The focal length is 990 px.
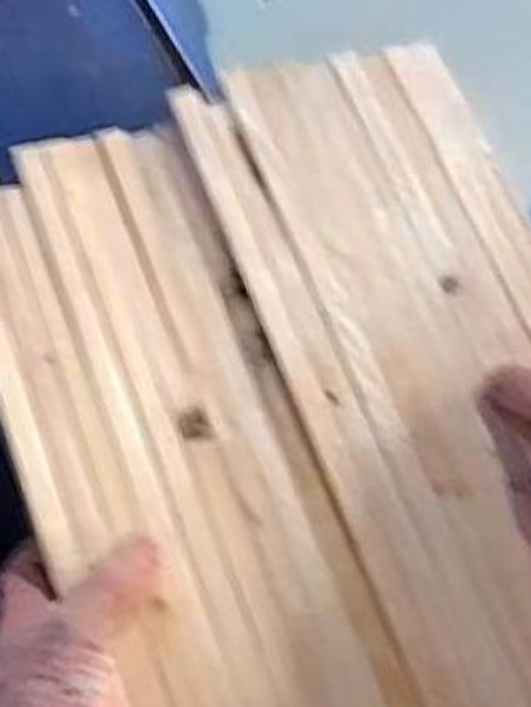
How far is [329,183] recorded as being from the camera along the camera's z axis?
0.645m

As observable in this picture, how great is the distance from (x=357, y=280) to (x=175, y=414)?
5.54 inches

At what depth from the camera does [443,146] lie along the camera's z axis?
0.655 metres

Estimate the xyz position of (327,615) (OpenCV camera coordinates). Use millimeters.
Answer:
(34, 144, 532)

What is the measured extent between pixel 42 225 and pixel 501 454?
321mm

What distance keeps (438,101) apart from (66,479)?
0.349 metres

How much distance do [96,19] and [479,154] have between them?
32.5 cm

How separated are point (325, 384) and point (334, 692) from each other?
0.586ft

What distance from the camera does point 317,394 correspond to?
588mm

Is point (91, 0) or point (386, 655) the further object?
point (91, 0)

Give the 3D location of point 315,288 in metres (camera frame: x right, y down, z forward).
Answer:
(0.031, -0.039, 0.615)

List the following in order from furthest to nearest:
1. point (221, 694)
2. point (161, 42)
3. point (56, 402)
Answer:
point (161, 42) → point (56, 402) → point (221, 694)

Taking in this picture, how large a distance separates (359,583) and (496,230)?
0.242m

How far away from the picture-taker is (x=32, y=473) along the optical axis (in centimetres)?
55.7

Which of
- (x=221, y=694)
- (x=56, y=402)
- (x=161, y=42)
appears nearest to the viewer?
(x=221, y=694)

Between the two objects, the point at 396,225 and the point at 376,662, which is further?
the point at 396,225

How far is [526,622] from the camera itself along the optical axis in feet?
1.734

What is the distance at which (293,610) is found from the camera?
0.534 m

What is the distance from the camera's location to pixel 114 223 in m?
0.648

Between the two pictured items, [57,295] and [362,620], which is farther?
[57,295]

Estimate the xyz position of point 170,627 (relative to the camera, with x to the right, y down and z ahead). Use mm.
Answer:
(-51, 147, 521)

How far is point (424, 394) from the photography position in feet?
1.922

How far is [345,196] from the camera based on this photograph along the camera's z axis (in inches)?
25.20
